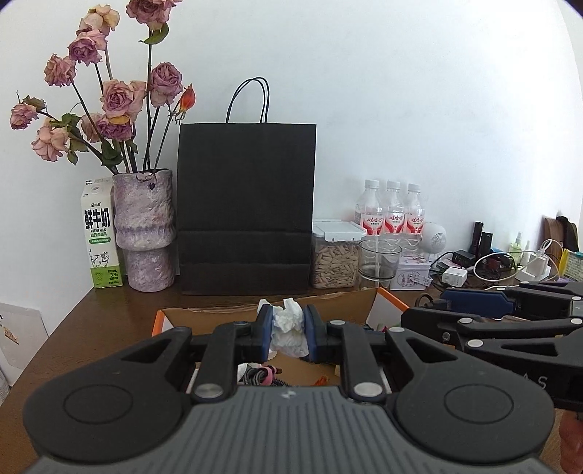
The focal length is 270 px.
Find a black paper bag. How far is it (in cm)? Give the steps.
Position in the image: (246, 178)
Edges: (177, 183), (313, 189)
Size in pixels = √((313 - 177)² + (189 - 183)²) = 136 px
True size ≈ 24.8 cm
Depth = focal length × true size / size in pixels = 270 × 24.8 / 136 = 49.2 cm
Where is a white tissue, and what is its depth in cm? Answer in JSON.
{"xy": [288, 338], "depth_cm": 12.8}
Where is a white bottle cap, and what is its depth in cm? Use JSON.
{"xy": [369, 183], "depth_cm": 58.2}
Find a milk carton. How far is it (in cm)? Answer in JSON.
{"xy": [96, 198], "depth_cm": 44.2}
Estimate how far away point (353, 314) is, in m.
0.41
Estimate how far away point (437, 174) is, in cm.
64.3
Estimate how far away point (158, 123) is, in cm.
49.6
